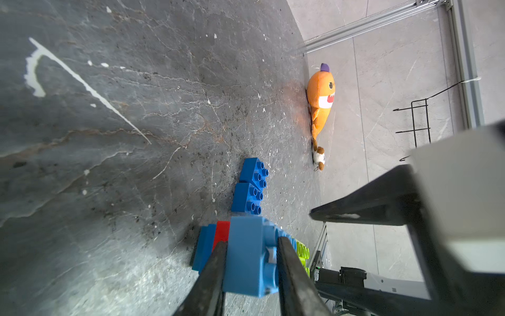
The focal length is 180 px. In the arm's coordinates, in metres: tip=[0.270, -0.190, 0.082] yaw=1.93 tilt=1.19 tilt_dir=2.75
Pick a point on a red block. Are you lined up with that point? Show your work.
Red block: at (223, 225)
Going straight down, the gripper lands at: (251, 251)
Offset right in the image ≈ 0.018 m (as if seen from straight overhead; perspective puts the point's pixel left of the landing spot)
Offset up in the image ≈ 0.009 m
Image right, in the arm's axes = (cos(yaw), sin(yaw)) = (cos(1.93), sin(1.93)) = (-0.352, 0.936)
Image up, in the arm's axes = (-sin(yaw), cos(yaw)) = (-0.936, -0.352)
Move = offset right · image right + offset up · image up = 0.018 · (-0.352, 0.936) + 0.009 · (-0.936, -0.352) = (-0.015, 0.014) m
New position = tip + move = (0.270, -0.190) + (-0.015, 0.014) = (0.255, -0.176) m
Distance to move = √((-0.015)² + 0.014²) = 0.021 m
Lined up (within 0.02 m)? 0.021 ≥ 0.02, so no
